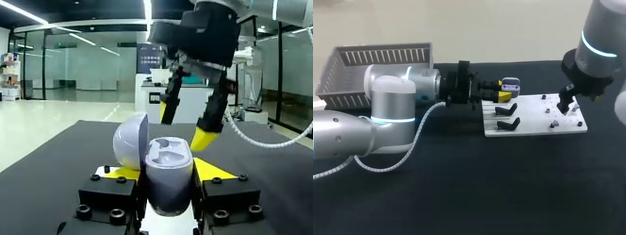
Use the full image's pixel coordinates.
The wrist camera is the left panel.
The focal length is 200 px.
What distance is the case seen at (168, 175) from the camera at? Around 99mm.
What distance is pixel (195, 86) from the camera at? Around 2652mm.
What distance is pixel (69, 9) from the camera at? Around 4280mm.
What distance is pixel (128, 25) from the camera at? Around 4711mm.
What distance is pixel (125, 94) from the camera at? Around 4875mm.
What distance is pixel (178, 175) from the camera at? Around 100mm.
